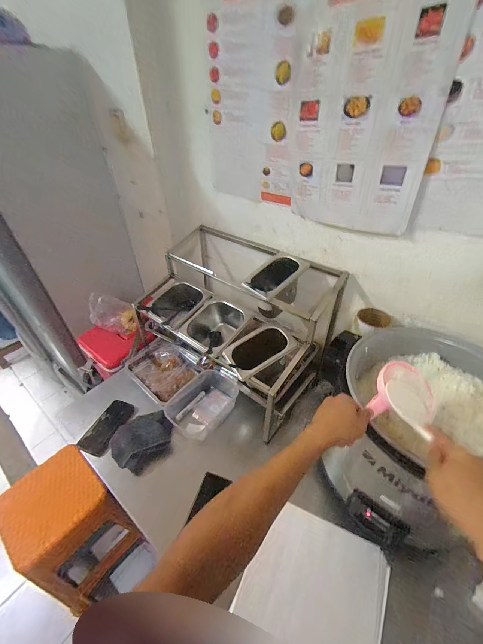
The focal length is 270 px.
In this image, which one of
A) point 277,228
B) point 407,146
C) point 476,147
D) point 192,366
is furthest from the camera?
point 192,366

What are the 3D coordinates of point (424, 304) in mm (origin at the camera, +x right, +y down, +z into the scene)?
(442, -43, 661)

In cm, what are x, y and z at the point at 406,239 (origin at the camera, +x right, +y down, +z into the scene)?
(36.7, -18.4, 61.0)

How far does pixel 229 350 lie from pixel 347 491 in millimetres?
426

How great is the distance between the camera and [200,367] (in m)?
0.916

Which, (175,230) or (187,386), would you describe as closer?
(187,386)

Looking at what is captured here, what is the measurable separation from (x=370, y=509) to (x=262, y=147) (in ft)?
2.797

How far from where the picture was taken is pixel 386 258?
66.4 cm

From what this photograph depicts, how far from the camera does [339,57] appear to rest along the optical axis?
1.665 ft

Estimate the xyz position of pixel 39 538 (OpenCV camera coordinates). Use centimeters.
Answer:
(-59.8, 64.2, 81.2)

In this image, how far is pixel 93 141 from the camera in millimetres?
1132

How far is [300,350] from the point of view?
697 mm

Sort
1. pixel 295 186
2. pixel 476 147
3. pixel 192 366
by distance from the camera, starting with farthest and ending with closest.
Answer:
pixel 192 366
pixel 295 186
pixel 476 147

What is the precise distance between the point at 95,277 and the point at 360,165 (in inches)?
41.53

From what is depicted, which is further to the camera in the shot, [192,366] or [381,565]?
[192,366]

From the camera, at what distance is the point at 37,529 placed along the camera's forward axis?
82.9 cm

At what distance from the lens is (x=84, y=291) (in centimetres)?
111.9

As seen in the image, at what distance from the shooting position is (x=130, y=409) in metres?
0.834

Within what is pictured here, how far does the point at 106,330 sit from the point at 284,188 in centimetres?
82.4

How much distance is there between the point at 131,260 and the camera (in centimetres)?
125.0

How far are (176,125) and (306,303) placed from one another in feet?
2.215

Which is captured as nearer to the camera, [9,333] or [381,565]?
[381,565]

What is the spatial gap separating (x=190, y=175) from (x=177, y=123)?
0.459ft
